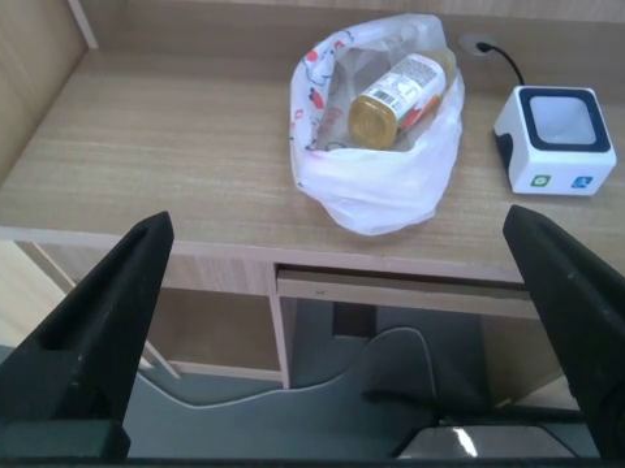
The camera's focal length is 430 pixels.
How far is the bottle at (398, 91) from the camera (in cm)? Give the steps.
True size ≈ 6.5 cm
Opposite edges: (384, 75), (420, 117)
Size in the image = sqrt((420 - 384)^2 + (117 - 75)^2) = 55 px
Distance = focal length * true size / size in the image = 430 * 6.5 / 55 = 50.8 cm
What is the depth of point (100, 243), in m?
0.475
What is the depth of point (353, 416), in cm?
103.3
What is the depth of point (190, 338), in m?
1.020
